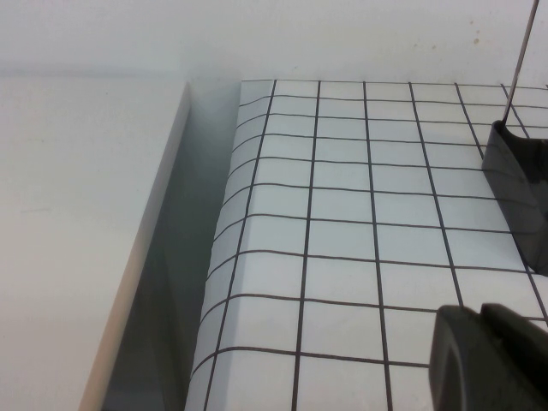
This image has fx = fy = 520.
Q1. Let me know the depth of the point at 389,176.
A1. about 42.3 cm

Q2. Which would the camera see as farther away: the point at 303,38 or the point at 179,171?
A2. the point at 179,171

Q3. How much distance separates the camera from the point at 365,108?
A3. about 51.4 cm

Q4. Ranking the point at 66,153 and the point at 353,204 by distance from the camera, which comes out farther?
A4. the point at 66,153

